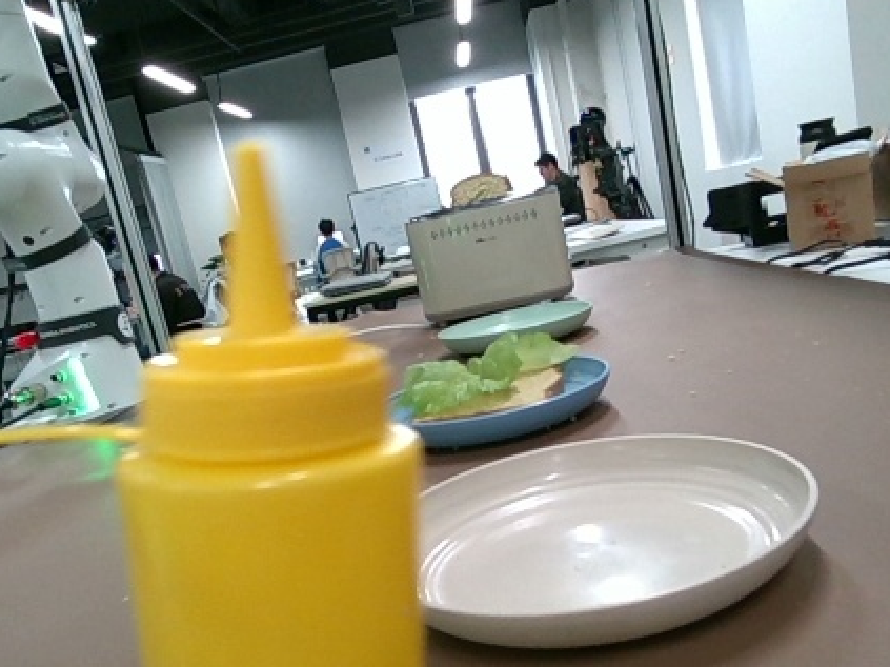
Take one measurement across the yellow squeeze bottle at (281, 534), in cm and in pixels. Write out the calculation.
Actual span ≈ 3.8 cm
Edges: (128, 538), (414, 531)
Span in pixels = √((414 - 128)² + (538 - 531)²) = 286 px
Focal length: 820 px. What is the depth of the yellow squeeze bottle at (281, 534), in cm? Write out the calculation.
Distance = focal length · actual span / span in pixels = 820 · 3.8 / 286 = 10.9 cm
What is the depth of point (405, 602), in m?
0.11
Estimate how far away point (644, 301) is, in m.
1.12
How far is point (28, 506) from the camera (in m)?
0.71
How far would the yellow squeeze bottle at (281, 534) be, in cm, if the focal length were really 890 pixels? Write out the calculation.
Distance = focal length · actual span / span in pixels = 890 · 3.8 / 286 = 11.8 cm
